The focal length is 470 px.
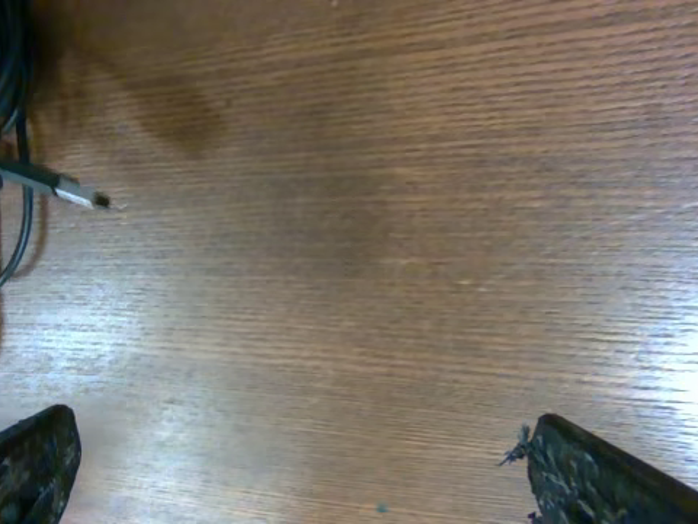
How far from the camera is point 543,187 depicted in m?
0.143

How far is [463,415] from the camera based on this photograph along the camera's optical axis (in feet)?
0.553

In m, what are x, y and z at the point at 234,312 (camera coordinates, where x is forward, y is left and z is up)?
(0.178, 0.044, -0.019)

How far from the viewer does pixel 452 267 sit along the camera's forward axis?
0.510 feet

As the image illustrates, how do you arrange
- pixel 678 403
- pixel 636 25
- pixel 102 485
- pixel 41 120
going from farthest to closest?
pixel 102 485
pixel 41 120
pixel 678 403
pixel 636 25

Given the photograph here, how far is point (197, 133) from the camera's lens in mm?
162

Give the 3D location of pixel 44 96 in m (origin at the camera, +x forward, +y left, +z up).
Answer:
(0.172, 0.118, 0.064)

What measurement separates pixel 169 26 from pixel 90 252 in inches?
3.69

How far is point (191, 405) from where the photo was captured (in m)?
0.195

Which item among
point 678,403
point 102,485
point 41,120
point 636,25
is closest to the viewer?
point 636,25

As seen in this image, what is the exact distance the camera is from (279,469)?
0.193 metres

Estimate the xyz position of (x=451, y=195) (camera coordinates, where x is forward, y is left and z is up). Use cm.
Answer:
(15.0, -3.1, 2.1)

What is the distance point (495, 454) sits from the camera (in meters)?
0.170

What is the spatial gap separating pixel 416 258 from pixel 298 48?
3.02 inches

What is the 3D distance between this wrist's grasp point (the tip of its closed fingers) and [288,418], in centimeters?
9.6

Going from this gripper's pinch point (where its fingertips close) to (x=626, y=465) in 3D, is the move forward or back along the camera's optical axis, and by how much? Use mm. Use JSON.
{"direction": "back", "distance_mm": 20}

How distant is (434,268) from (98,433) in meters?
0.174

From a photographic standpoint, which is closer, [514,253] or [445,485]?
[514,253]

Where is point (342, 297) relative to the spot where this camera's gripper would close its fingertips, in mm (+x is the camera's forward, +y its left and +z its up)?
(72, -6, 22)

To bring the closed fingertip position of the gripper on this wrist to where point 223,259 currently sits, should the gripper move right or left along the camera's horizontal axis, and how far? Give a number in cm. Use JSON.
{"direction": "left", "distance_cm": 3.9}

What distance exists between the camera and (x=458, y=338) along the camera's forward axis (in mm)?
161

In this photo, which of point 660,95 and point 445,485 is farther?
point 445,485

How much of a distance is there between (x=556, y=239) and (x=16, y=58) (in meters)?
0.196

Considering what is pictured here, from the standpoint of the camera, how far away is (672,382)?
150 millimetres

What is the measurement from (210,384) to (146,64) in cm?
12.4

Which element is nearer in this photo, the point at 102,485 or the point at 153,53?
the point at 153,53

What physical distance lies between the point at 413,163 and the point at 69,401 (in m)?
0.190
